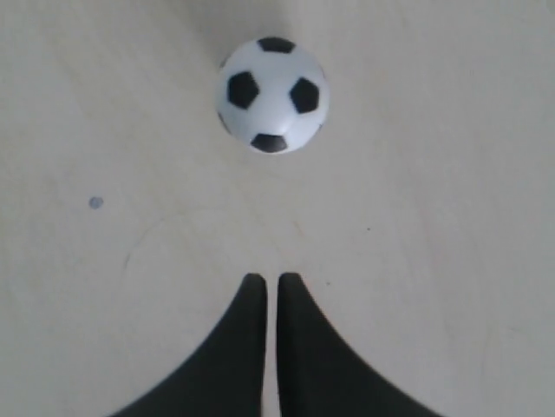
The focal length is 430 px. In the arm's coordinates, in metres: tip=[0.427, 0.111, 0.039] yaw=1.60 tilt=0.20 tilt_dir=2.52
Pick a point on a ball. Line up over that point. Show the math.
Ball: pixel (272, 91)
Spot straight below the gripper: (258, 252)
Error right in the image: about -0.001 m
Error up in the image: about 0.058 m
Image right, in the arm's axes = (cos(yaw), sin(yaw)) = (cos(1.60), sin(1.60)) = (-0.029, 1.000)
Image up, in the arm's axes = (-sin(yaw), cos(yaw)) = (-1.000, -0.029)
Move = error right * image right + error up * image up = -0.001 * (-0.029, 1.000) + 0.058 * (-1.000, -0.029) = (-0.058, -0.003) m
Goal = tip + move = (0.427, 0.111) + (-0.058, -0.003) = (0.369, 0.108) m
Length of the move = sqrt((-0.058)^2 + (-0.003)^2) = 0.058 m
Lined up before moving (within 0.02 m)? 0.058 >= 0.02, so no
